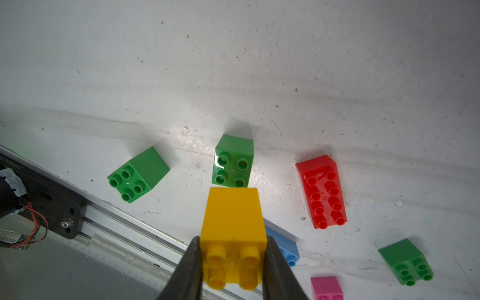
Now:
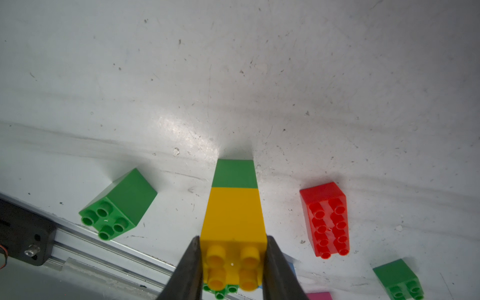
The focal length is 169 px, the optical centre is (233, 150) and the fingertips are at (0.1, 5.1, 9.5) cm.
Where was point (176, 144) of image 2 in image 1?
[186, 123]
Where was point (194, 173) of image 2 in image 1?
[200, 150]
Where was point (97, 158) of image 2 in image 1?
[122, 138]
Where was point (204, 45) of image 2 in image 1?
[206, 38]
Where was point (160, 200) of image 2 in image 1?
[172, 176]
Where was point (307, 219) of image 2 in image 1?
[304, 194]
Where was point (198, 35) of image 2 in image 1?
[201, 29]
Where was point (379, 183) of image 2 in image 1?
[372, 155]
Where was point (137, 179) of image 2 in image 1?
[153, 155]
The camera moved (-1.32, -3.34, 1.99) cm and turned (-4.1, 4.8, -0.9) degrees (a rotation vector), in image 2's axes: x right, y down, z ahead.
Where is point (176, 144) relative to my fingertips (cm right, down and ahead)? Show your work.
In image 1: (186, 123)
Lens distortion: small
Without the rotation = (186, 123) rotated by (4.1, -4.8, 0.9) degrees = (170, 109)
Disparity in y = 109 − 144 = -35 px
Pixels from centre = 109 − 150 = -41 px
Depth = (focal length × move down − pixels from centre × move ahead) / disparity = (169 × (-3.34) − (-41) × 1.99) / (-35) = (-564.46 − (-81.59)) / (-35) = -482.87 / (-35) = 13.8 cm
Right of the camera = (x − centre x) × depth / focal length = (176 − 233) × 13.8 / 169 = -4.7 cm
Down from the camera = (y − centre y) × depth / focal length = (144 − 150) × 13.8 / 169 = -0.5 cm
From the fingertips = (right, down, depth) − fingertips = (-4.7, -0.5, 13.8) − (0.1, 5.1, 9.5) = (-4.8, -5.6, 4.3) cm
Would the fingertips close on that exact spot? no
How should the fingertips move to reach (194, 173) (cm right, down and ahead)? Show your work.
In image 1: (200, 150)
Lens distortion: small
Without the rotation = (200, 150) rotated by (4.1, -4.8, 0.9) degrees = (185, 137)
Disparity in y = 137 − 173 = -36 px
Pixels from centre = 137 − 150 = -13 px
Depth = (focal length × move down − pixels from centre × move ahead) / disparity = (169 × (-3.34) − (-13) × 1.99) / (-36) = (-564.46 − (-25.87)) / (-36) = -538.59 / (-36) = 15.0 cm
Right of the camera = (x − centre x) × depth / focal length = (194 − 233) × 15.0 / 169 = -3.5 cm
Down from the camera = (y − centre y) × depth / focal length = (173 − 150) × 15.0 / 169 = 2.0 cm
From the fingertips = (right, down, depth) − fingertips = (-3.5, 2.0, 15.0) − (0.1, 5.1, 9.5) = (-3.6, -3.1, 5.5) cm
Would the fingertips close on that exact spot? no
